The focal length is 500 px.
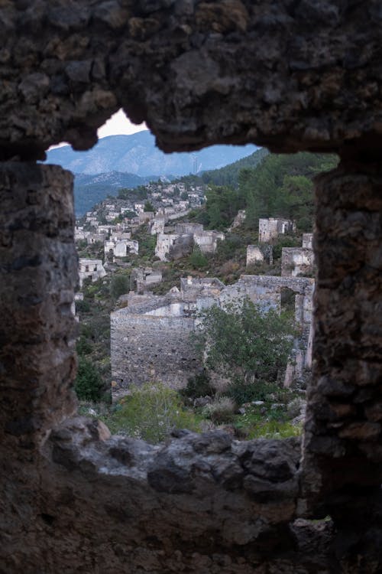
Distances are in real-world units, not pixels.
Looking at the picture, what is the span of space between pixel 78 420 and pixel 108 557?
84 cm

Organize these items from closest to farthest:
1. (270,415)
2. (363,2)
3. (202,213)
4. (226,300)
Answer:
(363,2), (270,415), (226,300), (202,213)

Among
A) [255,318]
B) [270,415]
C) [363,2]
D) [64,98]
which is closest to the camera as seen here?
[363,2]

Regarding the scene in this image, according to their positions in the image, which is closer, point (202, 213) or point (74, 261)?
point (74, 261)

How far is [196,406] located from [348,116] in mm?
9679

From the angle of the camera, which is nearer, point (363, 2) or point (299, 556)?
point (363, 2)

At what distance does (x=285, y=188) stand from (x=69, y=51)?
2620cm

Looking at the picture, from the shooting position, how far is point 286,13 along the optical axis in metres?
2.33

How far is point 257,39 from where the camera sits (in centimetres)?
236

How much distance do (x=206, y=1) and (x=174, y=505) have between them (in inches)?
104

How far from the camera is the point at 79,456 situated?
3014mm

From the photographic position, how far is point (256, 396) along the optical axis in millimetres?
10984

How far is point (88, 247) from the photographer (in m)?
49.1

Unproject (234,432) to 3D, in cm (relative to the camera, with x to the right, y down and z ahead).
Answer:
(66, 224, 772)

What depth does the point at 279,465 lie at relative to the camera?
9.00 ft

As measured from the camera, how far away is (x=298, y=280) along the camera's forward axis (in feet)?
56.5

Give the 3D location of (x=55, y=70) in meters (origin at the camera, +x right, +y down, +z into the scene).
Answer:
(-0.72, -1.14, 2.66)

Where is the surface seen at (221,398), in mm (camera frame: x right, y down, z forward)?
(664, 2386, 10781)

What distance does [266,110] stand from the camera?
2371mm

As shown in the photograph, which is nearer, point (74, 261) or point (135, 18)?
point (135, 18)

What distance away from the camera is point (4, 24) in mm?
2674

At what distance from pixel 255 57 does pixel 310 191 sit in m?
25.7

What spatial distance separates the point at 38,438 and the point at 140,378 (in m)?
9.89
